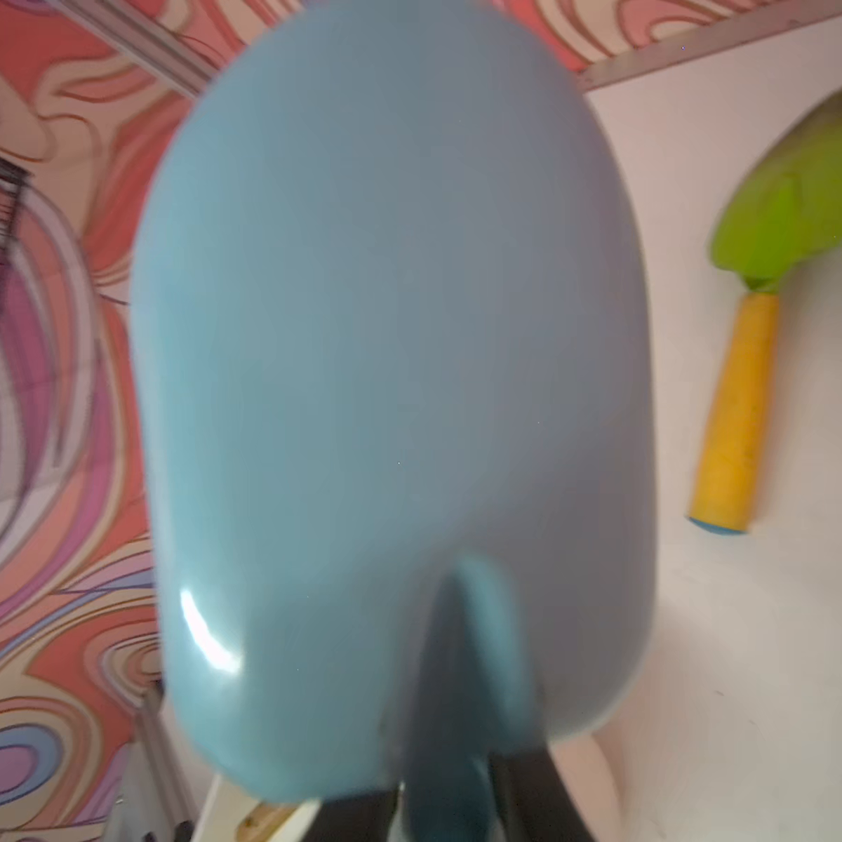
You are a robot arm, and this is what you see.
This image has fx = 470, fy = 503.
[request] With the least rotation, the arm should get the yellow handle off the edge of the image. Should the camera yaw left or right?
[reply] left
[request] If you stood in front of the camera looking at it, would the yellow handle be on your right?
[reply] no
